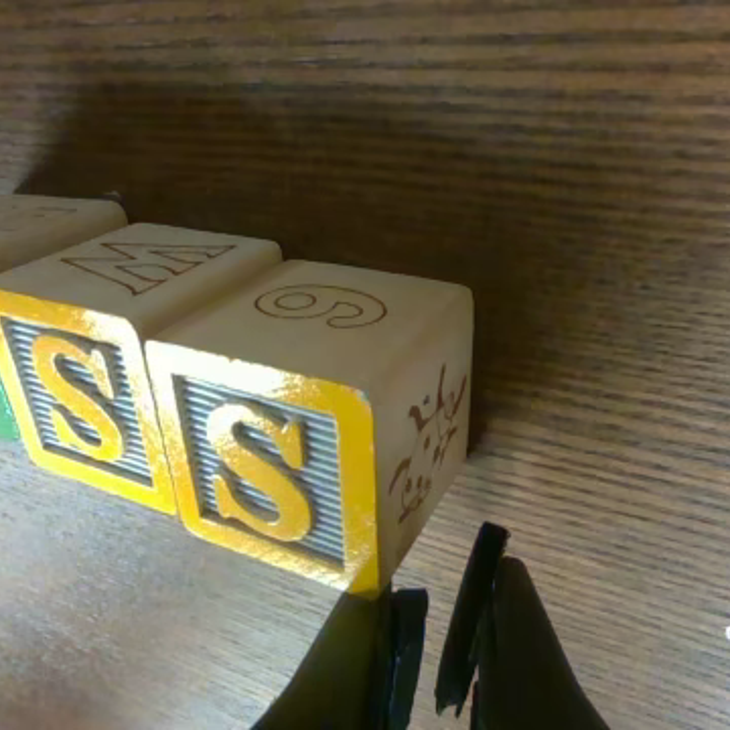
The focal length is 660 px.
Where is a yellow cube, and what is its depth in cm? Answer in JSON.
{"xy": [309, 376], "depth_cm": 6.9}
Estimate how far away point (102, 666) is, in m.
0.202
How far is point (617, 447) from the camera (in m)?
0.091
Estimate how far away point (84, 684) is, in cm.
21.5
